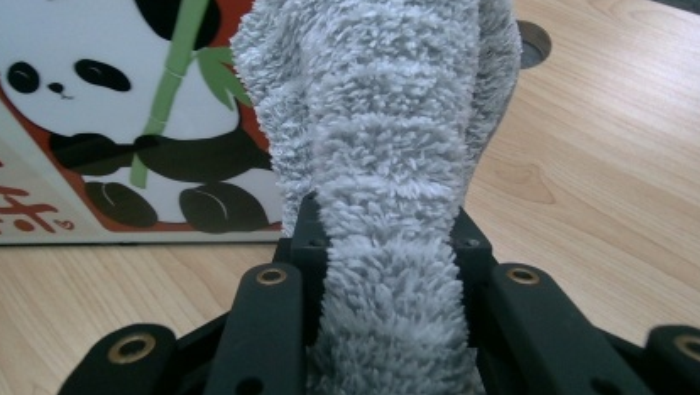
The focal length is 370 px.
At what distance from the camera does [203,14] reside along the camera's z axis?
0.433 ft

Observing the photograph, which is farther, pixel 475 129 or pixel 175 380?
pixel 475 129

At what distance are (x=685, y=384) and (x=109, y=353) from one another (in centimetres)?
8.5

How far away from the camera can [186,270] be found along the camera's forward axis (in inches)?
9.39

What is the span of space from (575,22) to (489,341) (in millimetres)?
295

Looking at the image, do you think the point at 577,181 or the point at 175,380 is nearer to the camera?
the point at 175,380

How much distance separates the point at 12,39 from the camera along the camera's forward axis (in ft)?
0.471

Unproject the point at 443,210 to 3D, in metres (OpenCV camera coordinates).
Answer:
(0.020, 0.003, 0.078)

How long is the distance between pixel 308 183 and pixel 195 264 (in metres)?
0.171

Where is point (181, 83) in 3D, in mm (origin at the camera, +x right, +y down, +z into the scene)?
(-71, -48, 153)

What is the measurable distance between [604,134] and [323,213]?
0.763ft

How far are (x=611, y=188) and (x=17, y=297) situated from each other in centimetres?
39.4

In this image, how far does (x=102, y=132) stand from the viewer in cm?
17.5

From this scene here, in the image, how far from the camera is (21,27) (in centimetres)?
14.0

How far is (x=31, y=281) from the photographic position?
253 mm

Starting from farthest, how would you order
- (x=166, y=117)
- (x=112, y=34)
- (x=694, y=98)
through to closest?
(x=694, y=98) > (x=166, y=117) > (x=112, y=34)

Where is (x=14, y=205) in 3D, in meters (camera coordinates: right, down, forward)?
(-0.211, 0.005, 0.227)

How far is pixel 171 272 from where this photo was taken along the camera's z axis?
240mm

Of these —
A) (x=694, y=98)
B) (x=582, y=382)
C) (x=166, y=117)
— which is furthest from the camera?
(x=694, y=98)

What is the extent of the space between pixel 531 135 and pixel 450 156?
19.4cm

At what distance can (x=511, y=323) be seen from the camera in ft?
0.206

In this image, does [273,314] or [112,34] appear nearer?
[273,314]

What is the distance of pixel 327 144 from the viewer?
0.079 m
